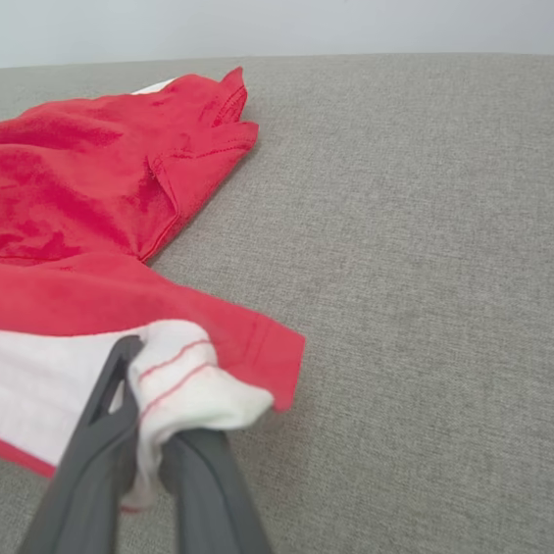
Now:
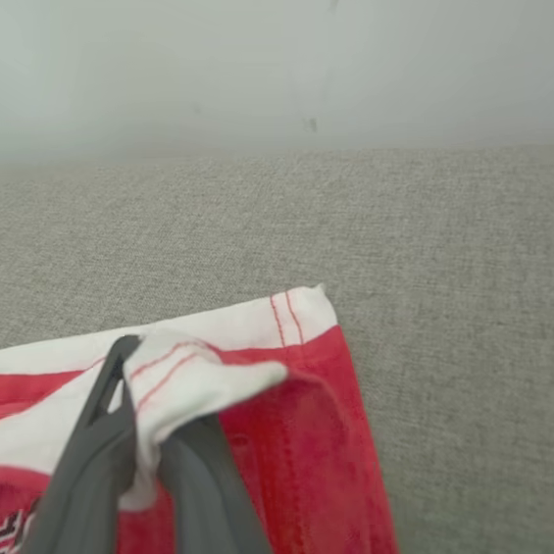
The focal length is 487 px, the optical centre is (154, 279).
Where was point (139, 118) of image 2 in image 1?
[194, 47]
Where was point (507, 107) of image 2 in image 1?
[418, 43]
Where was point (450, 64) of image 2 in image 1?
[389, 15]
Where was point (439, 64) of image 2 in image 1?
[383, 15]
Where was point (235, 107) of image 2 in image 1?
[260, 42]
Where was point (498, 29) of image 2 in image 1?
out of view
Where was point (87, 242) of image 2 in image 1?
[203, 60]
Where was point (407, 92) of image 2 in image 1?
[364, 33]
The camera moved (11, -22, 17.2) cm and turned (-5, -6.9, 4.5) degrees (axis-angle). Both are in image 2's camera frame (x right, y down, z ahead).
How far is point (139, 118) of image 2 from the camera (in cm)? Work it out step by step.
Same point in image 1: (194, 47)
Lens distortion: small
Corrected for the turn = (194, 47) rotated by (5, 6.9, -4.5) degrees = (236, -17)
Shift in y = -17 - 118 = -135 px
Pixels from centre = -17 - 279 = -296 px
Depth = (focal length · move down - pixels from centre · move ahead) / shift = (487 · (-22) - (-296) · 17.2) / (-135) = (-10714 - (-5091.2)) / (-135) = -5622.8 / (-135) = 41.7 cm
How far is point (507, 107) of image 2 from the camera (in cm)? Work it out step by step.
Same point in image 1: (418, 43)
Lens distortion: too large to triangulate
Depth ≈ 28.9 cm
